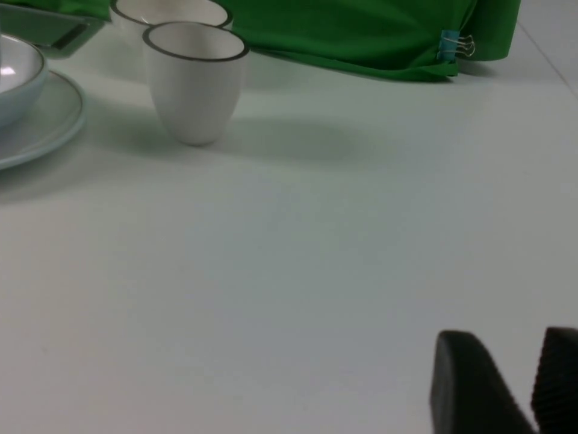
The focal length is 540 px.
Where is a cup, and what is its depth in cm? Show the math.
Pixel: (197, 100)
Endpoints: (146, 76), (240, 91)
Size in the image = √((240 − 146)² + (91 − 76)²) = 95 px
Actual size ≈ 6.7 cm
Distance = focal length × actual size ÷ size in the image = 540 × 6.7 ÷ 95 = 38.1 cm
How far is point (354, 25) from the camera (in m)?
0.59
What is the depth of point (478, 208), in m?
0.42
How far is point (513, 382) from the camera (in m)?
0.29
